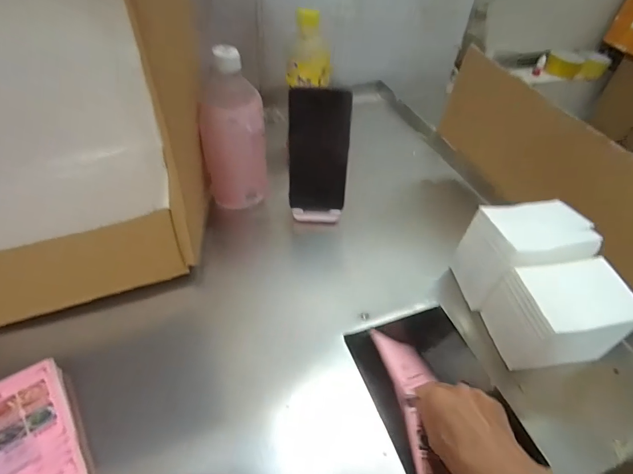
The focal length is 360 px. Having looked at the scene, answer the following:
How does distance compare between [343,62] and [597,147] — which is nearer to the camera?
[597,147]

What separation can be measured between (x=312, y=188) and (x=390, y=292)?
285 mm

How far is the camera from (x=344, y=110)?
0.430m

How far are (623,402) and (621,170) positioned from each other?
238 millimetres

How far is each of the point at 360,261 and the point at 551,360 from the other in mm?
382

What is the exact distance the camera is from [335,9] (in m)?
0.638

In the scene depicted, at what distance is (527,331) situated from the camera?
0.337 metres

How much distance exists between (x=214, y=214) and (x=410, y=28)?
55.7cm

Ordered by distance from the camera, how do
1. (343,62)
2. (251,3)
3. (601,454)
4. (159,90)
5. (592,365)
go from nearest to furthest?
1. (159,90)
2. (601,454)
3. (592,365)
4. (251,3)
5. (343,62)

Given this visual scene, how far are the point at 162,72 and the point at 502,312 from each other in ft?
1.278

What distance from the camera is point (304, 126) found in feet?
1.453

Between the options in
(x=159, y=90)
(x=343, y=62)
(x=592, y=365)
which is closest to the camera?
(x=159, y=90)

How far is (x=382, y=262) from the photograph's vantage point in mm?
674

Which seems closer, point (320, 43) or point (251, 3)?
point (320, 43)

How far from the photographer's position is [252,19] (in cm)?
60.8

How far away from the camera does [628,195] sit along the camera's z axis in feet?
1.247

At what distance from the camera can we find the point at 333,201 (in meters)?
0.490

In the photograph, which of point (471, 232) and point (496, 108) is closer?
point (471, 232)

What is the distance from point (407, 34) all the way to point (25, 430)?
32.77 inches

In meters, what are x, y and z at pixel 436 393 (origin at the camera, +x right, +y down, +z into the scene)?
(0.109, 0.142, 0.329)

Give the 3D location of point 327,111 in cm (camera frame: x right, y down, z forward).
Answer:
(1.4, -15.2, 43.3)

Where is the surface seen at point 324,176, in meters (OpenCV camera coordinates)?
(0.010, -0.080, 0.474)

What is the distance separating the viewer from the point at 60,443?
11.68 inches
